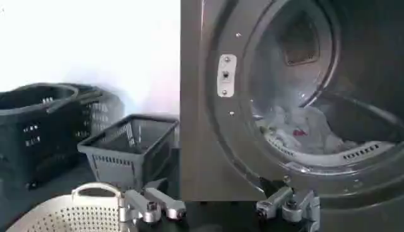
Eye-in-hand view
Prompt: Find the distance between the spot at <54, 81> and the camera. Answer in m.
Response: 0.73 m

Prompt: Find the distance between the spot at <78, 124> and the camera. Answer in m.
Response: 0.65 m

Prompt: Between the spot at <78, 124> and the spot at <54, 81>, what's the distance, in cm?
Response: 22 cm

